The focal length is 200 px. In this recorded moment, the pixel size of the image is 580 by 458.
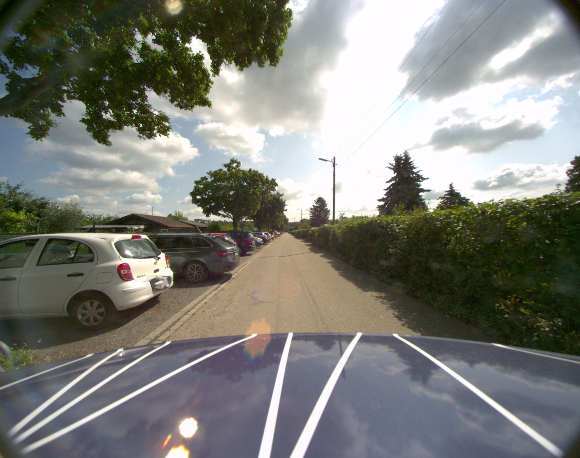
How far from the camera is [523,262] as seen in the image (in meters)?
2.68

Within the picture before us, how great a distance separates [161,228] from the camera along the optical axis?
1828cm

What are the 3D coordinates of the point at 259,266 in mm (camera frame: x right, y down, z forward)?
(-1520, 1664, 9751)

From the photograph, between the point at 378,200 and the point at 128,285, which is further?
the point at 378,200

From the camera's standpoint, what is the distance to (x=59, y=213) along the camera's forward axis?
1334 centimetres

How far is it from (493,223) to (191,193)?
1555 cm

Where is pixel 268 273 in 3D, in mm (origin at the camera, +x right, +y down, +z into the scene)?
(-908, 1661, 8094)

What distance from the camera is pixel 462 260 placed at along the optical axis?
138 inches

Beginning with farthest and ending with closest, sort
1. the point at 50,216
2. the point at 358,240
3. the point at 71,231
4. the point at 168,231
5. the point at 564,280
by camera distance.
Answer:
the point at 168,231 > the point at 71,231 > the point at 50,216 > the point at 358,240 > the point at 564,280

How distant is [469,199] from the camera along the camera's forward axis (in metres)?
33.4

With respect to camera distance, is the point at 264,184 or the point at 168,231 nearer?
the point at 264,184

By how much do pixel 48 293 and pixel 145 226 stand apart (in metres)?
17.0

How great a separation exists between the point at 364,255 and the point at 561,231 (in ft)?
18.1

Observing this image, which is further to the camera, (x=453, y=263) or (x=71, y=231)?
(x=71, y=231)

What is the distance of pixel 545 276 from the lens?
2.40 metres

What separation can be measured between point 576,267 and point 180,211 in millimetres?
65348

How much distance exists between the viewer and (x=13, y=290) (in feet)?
9.88

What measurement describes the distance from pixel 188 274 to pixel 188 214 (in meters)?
59.4

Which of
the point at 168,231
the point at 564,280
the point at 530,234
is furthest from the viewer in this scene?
the point at 168,231

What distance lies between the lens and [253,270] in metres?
8.80

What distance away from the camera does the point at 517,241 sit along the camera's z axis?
107 inches

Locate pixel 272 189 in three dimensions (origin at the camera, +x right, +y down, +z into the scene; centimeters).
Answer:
(-147, -333, 1629)

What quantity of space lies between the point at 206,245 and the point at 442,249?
6.06 metres
